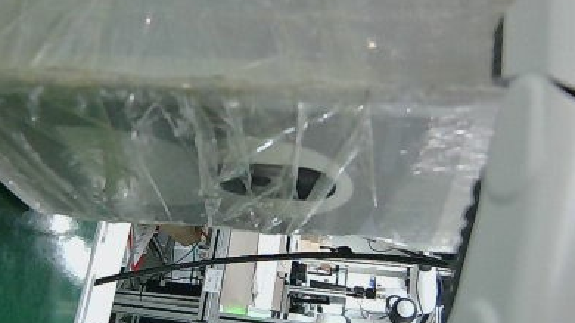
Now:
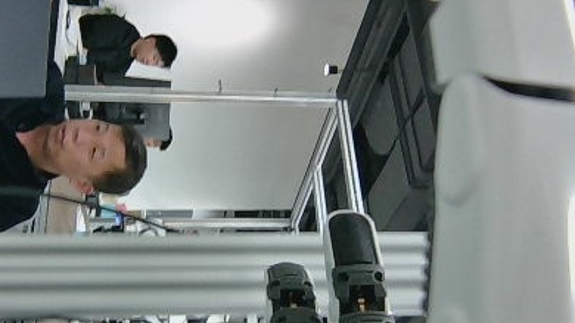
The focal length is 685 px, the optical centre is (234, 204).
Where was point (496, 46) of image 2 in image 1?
moved
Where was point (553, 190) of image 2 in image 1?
moved
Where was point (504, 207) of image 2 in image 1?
moved
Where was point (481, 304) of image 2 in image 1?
on the gripper
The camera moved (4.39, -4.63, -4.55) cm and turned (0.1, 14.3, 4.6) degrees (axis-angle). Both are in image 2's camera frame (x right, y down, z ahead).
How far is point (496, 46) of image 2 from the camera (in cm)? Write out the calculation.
In image 1: it moved, so can't triangulate
Depth ≈ 10.2 cm
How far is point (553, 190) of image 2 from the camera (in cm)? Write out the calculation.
In image 1: it moved, so can't triangulate
Depth ≈ 9.3 cm
